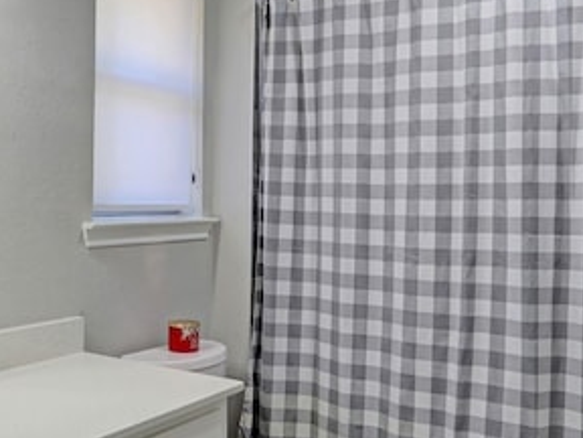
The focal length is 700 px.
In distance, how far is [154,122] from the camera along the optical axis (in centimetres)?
245

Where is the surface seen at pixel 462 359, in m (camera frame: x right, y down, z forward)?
(0.53, 0.45, 2.41)

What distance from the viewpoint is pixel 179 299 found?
2544 mm

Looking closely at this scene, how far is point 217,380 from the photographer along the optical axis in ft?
5.83

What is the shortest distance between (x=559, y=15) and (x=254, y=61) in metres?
1.03

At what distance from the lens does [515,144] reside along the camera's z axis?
233 cm

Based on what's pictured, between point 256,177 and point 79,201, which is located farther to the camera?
point 256,177

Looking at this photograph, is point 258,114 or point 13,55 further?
point 258,114

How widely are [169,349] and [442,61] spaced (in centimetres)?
132

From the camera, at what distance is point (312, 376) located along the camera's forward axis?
2.63 meters

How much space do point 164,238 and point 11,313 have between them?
719 mm

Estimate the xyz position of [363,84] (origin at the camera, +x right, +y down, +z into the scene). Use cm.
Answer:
(24, -47, 254)

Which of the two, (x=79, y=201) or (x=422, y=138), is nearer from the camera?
(x=79, y=201)

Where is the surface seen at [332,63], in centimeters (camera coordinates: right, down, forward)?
(14, -56, 258)

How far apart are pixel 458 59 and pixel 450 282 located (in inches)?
28.4

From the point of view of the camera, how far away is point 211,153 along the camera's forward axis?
9.01ft

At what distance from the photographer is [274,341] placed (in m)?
2.68

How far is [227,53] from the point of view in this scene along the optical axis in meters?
2.73

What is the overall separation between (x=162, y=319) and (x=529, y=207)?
4.06 feet

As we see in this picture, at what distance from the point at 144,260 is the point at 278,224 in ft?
1.85

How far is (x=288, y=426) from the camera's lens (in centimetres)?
266
